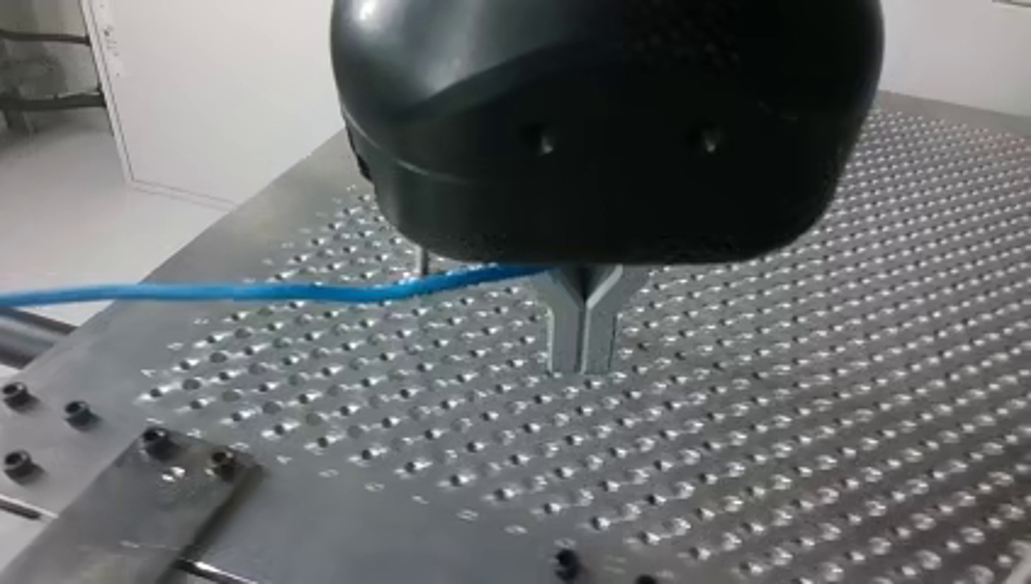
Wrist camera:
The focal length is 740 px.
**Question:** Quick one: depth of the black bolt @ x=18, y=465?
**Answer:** 0.283m.

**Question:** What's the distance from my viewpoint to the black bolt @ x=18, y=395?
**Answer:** 0.312m.

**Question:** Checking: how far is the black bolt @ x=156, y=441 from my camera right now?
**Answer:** 0.295m.

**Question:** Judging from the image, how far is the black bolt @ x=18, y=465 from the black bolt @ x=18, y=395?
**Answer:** 0.043m.

